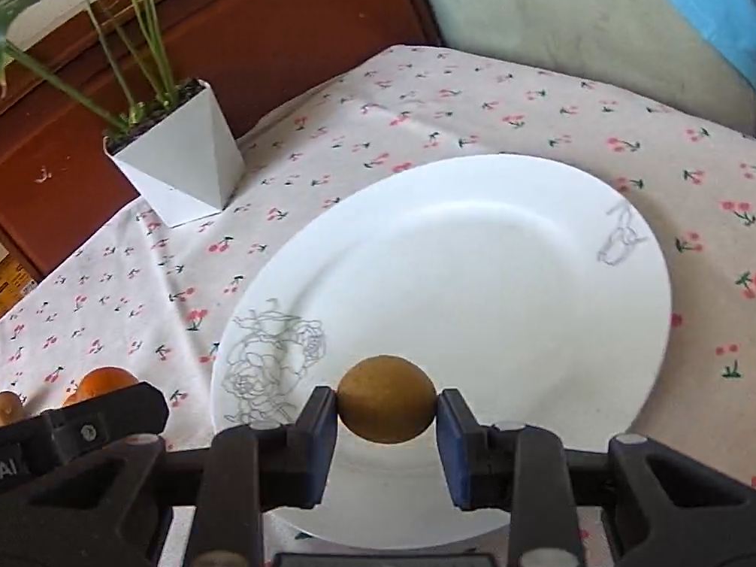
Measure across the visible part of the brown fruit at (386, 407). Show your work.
Actual span ≈ 2.3 cm
Endpoints: (386, 356), (386, 443)
Span in pixels = 443 - 356 = 87 px
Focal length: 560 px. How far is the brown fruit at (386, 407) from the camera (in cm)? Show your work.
Distance from the camera = focal length * actual span / span in pixels = 560 * 2.3 / 87 = 14.8 cm
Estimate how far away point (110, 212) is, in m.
0.453
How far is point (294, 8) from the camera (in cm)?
44.5
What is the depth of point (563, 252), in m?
0.234
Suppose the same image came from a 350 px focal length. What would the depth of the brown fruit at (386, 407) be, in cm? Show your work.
Distance from the camera = focal length * actual span / span in pixels = 350 * 2.3 / 87 = 9.3 cm
